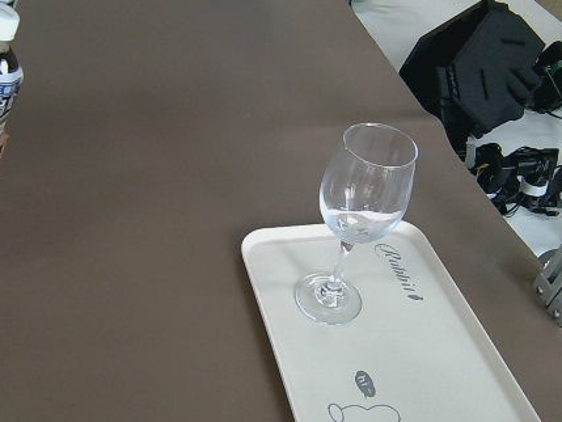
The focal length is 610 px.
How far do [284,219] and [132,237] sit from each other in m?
0.179

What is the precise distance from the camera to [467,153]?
102.7 cm

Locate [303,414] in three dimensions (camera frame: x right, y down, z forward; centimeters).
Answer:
(1.9, 17.8, 52.5)

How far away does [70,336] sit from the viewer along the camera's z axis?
0.546 m

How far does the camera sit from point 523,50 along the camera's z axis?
1.073m

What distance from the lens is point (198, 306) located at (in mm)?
597

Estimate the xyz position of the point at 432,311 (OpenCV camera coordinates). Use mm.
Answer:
(159, 106, 641)

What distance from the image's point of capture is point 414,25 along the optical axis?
4.797ft

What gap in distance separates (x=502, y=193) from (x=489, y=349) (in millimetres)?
385

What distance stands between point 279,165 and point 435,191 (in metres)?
0.207

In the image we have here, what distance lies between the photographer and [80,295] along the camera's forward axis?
583mm

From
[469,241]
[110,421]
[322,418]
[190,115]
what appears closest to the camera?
[110,421]

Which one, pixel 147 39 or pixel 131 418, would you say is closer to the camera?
pixel 131 418

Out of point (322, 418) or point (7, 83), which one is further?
point (322, 418)

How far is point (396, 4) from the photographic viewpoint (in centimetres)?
154.4

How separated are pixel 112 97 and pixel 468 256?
1.712ft

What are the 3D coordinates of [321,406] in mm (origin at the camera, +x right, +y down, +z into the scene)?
(36, 174, 534)

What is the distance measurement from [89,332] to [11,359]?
71mm

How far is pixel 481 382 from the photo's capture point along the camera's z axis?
582 millimetres

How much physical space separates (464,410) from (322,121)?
0.475 m

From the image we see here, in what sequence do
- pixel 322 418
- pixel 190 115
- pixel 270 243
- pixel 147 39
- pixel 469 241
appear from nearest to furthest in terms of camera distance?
pixel 322 418, pixel 270 243, pixel 469 241, pixel 190 115, pixel 147 39

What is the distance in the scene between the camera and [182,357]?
55.0cm

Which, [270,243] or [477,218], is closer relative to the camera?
[270,243]
